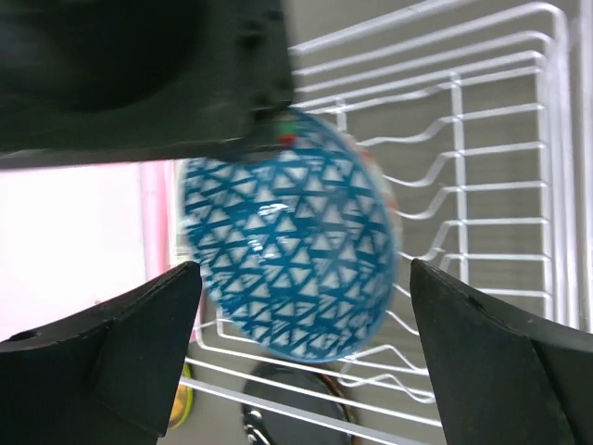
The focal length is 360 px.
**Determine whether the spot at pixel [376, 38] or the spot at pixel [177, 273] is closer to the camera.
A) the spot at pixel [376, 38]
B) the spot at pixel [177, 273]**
B

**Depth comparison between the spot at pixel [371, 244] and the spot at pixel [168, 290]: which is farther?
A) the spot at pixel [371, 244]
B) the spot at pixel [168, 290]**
A

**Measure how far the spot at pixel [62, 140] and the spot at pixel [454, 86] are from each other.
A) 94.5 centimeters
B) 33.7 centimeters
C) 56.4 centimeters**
B

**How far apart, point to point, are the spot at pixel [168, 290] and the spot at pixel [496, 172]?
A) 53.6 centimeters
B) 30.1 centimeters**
B

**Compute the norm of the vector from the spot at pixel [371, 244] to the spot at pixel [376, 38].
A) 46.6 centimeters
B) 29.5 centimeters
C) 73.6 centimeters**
B

